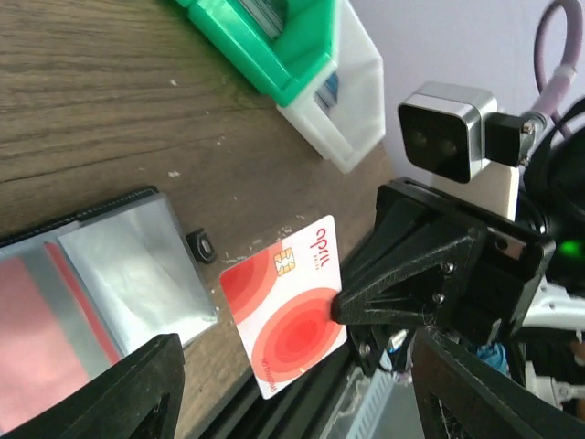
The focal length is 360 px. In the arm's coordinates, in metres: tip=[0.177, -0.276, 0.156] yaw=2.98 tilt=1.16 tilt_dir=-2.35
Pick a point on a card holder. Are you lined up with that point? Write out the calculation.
Card holder: pixel (101, 264)
Where the gripper would land if lowered straight down: (73, 365)
Gap right in the picture ~ 0.003 m
Gap up in the picture ~ 0.051 m
Picture right, in the arm's axes = (cos(yaw), sin(yaw)) = (cos(2.98), sin(2.98)) = (-0.987, 0.161)
Picture up, in the arm's axes = (-sin(yaw), cos(yaw)) = (-0.161, -0.987)
Move = gap right * picture right + gap up * picture up = 0.003 * (-0.987, 0.161) + 0.051 * (-0.161, -0.987) = (-0.011, -0.050) m
Target = tip + move = (0.177, -0.276) + (-0.011, -0.050) = (0.166, -0.326) m
Distance to move = sqrt((-0.011)**2 + (-0.050)**2) = 0.051 m
Lined up (within 0.02 m)? 0.051 >= 0.02, so no
